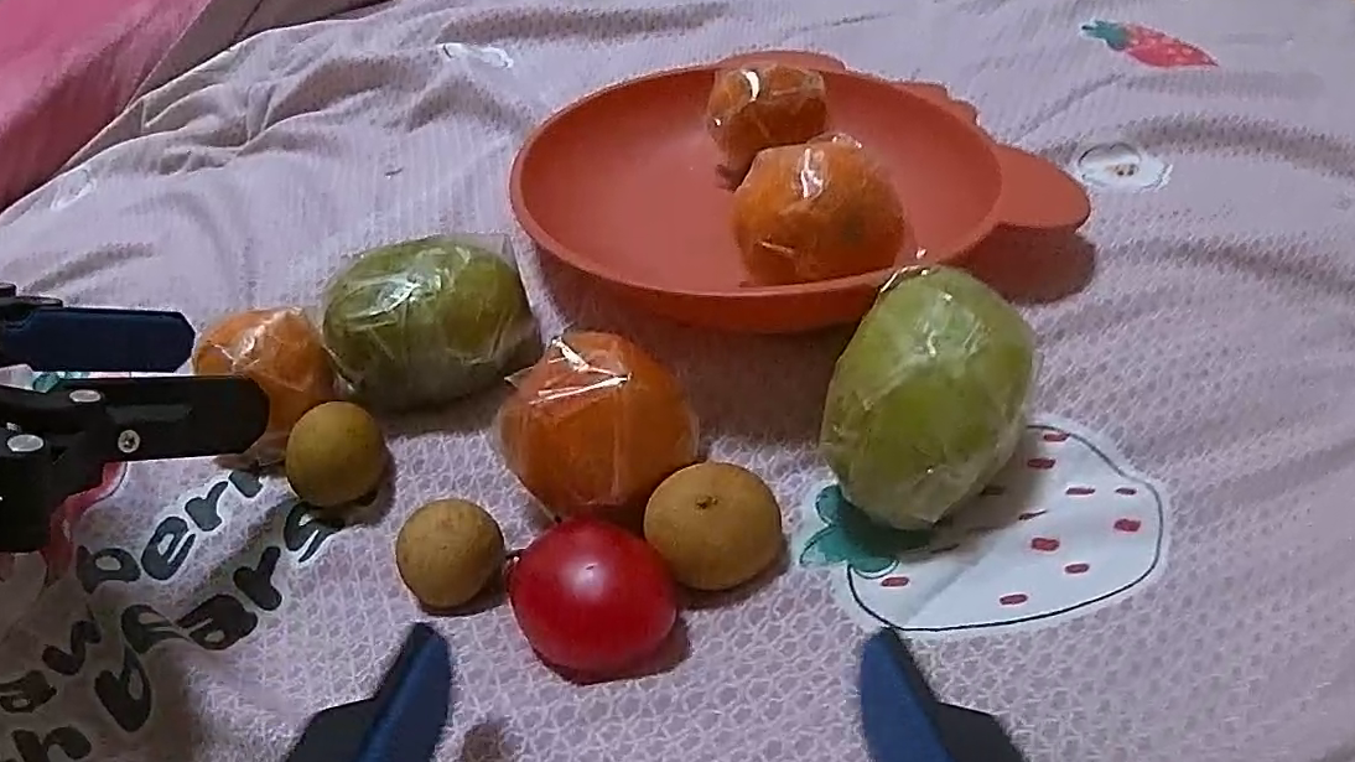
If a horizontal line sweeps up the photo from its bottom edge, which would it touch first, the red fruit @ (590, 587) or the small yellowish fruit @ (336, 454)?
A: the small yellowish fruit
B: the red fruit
B

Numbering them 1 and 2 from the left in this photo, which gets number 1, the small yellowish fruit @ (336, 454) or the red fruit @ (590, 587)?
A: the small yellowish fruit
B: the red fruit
A

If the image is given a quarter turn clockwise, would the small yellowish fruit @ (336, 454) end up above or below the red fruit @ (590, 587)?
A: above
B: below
A

